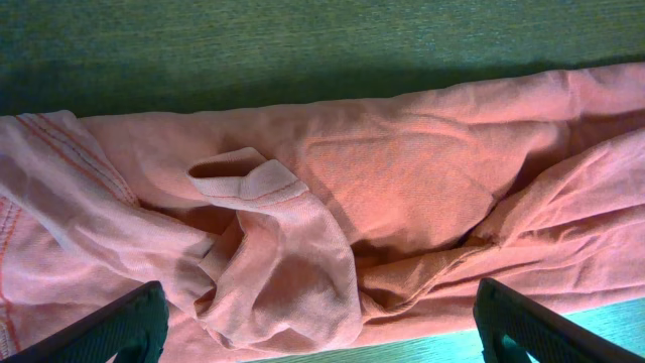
(1) Depth reading at pixel (259, 151)? Tell me briefly.
Solution: The depth of pixel (259, 151) is 5.4 inches.
(2) In this image, is pixel (277, 341) over 3 inches away from the camera? Answer yes or no.
Solution: Yes.
(3) Need depth of pixel (46, 46) from the camera. Tell me briefly.
Solution: The distance between the lens and pixel (46, 46) is 6.1 inches.
